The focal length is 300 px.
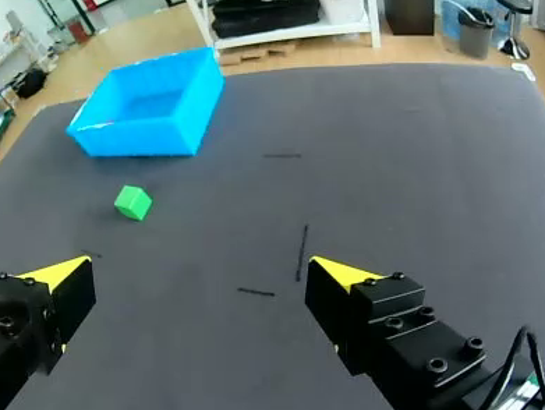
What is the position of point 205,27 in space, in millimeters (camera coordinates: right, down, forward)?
(-405, -1176, 1668)

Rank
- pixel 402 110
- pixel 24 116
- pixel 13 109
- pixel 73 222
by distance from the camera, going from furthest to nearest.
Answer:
pixel 13 109, pixel 24 116, pixel 73 222, pixel 402 110

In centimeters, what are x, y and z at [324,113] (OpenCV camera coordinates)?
(7.1, -11.7, 37.3)

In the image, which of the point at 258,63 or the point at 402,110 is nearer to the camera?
the point at 402,110

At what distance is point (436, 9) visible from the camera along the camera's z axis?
145.9 centimetres

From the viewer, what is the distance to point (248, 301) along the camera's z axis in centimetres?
26.8

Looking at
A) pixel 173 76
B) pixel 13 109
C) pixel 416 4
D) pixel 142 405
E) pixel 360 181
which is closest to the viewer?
pixel 142 405

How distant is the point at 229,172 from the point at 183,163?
7.4 centimetres

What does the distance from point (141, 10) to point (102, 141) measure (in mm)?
3908

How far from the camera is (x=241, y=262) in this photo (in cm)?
29.1

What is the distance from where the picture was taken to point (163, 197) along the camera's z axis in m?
0.359

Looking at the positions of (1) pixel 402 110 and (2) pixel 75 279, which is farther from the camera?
(1) pixel 402 110

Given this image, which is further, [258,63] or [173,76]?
[258,63]

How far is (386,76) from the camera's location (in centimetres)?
38.5

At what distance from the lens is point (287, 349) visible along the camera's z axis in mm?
237

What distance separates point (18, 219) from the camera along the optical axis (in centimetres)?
39.6

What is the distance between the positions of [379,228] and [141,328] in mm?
258

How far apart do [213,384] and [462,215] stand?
0.924 ft

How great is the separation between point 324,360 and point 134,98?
53.4 cm

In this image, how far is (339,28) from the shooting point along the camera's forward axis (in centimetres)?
153.4

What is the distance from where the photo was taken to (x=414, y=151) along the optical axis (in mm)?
312

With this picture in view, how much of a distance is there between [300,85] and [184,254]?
28.8 cm

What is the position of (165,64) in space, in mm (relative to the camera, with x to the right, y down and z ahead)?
(-174, -234, 430)
